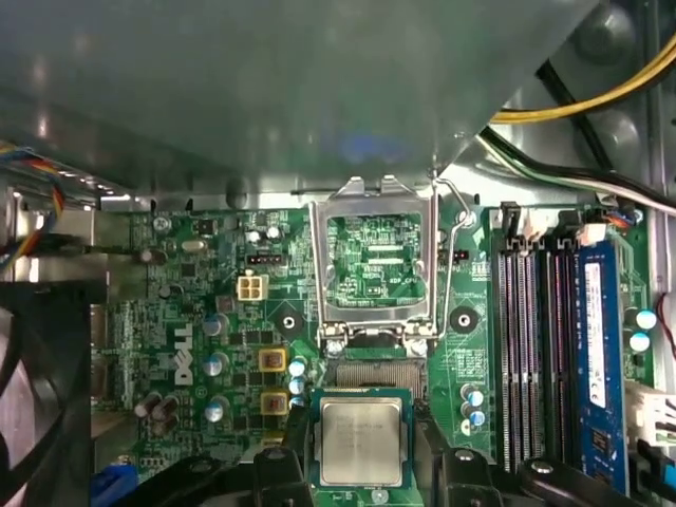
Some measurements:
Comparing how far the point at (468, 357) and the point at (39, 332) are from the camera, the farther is the point at (468, 357).
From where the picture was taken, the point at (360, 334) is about 18 centimetres away.
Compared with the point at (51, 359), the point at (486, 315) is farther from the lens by 6 centimetres.
